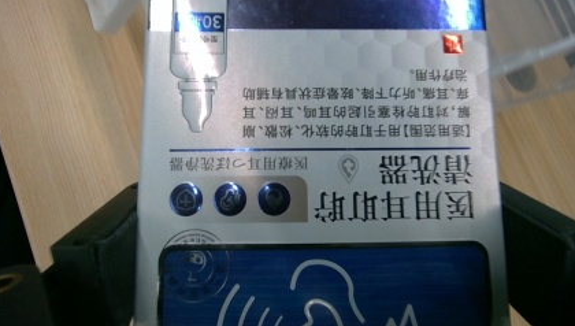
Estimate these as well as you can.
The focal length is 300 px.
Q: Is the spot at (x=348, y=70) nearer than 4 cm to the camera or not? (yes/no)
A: No.
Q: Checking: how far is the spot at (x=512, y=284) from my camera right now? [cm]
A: The range from the camera to the spot at (x=512, y=284) is 7.0 cm.
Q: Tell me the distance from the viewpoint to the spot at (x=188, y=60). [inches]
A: The camera is separated from the spot at (x=188, y=60) by 2.9 in.
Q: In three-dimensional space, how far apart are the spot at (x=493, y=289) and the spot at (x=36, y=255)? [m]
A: distance from the spot at (x=493, y=289) to the spot at (x=36, y=255) is roughly 0.261 m
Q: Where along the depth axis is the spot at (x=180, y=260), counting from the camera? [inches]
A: The z-distance from the camera to the spot at (x=180, y=260) is 2.7 in.
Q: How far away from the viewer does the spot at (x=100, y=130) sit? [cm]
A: Relative to the camera, the spot at (x=100, y=130) sits at a depth of 22.9 cm.
